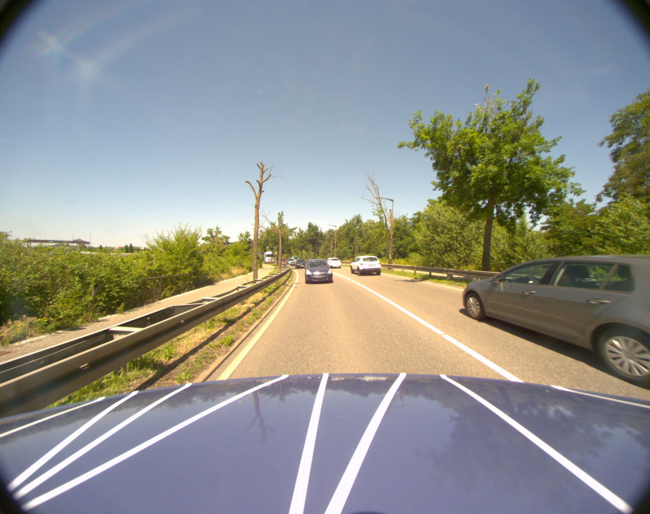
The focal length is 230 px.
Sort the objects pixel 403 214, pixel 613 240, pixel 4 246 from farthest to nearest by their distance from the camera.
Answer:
pixel 403 214, pixel 613 240, pixel 4 246

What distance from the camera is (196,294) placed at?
31.2 feet

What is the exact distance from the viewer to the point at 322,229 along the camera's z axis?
57169 millimetres

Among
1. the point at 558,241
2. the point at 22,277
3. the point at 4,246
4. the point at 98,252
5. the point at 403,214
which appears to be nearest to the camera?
the point at 22,277

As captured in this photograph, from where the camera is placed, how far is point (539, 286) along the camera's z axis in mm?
3716

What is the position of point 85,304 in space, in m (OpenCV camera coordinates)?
(-5.17, 0.96, 4.90)

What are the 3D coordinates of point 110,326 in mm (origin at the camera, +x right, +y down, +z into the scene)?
(-4707, 1463, 4979)

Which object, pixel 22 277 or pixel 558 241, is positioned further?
pixel 558 241

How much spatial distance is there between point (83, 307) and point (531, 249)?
817 inches

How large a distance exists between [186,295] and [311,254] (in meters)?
69.6

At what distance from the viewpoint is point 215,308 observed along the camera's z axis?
4277 mm

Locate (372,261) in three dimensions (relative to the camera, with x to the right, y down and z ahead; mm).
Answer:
(3542, 168, 17372)

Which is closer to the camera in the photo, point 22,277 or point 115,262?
point 22,277

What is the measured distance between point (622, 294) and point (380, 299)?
6293 mm

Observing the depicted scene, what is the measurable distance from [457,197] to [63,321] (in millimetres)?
14922

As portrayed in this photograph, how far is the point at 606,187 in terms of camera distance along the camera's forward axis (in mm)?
14877

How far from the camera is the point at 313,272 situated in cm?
1349

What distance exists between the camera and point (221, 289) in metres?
11.0

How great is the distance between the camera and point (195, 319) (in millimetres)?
3496

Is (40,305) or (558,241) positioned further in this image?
(558,241)

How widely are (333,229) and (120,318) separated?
74764mm

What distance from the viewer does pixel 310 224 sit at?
5718 cm

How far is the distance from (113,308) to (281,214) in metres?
38.0
